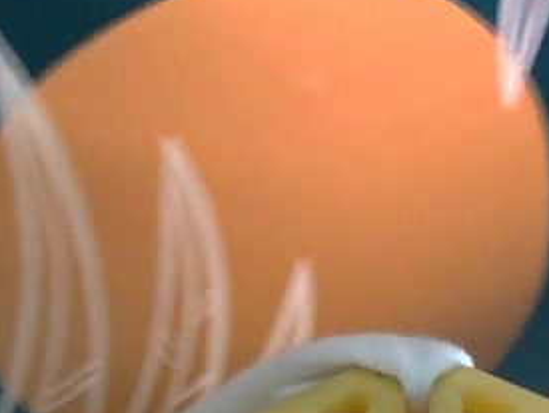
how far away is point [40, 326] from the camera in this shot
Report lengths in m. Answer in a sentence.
Point [40, 326] has a depth from the camera of 0.309 m.
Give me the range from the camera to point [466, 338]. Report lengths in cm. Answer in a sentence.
The estimated depth of point [466, 338] from the camera is 34.9 cm.
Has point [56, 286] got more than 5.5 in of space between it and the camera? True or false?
True.
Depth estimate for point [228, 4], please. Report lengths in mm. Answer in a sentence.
Looking through the camera, point [228, 4] is about 254 mm away.
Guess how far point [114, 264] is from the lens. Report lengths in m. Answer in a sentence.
The distance between the lens and point [114, 264] is 0.300 m.
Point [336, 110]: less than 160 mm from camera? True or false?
False.
